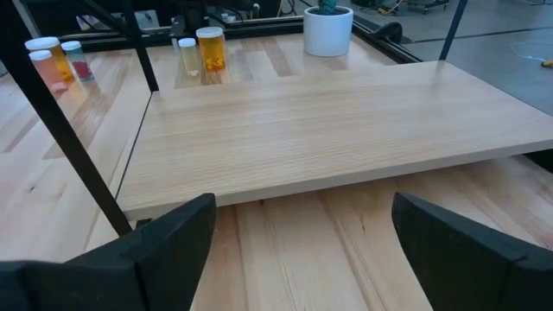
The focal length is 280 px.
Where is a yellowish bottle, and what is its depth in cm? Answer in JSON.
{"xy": [210, 35], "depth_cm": 50.5}
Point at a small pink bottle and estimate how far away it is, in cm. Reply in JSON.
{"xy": [41, 56], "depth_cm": 43.4}
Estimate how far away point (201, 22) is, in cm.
62.6
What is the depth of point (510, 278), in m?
0.058
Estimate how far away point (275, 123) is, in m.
0.298
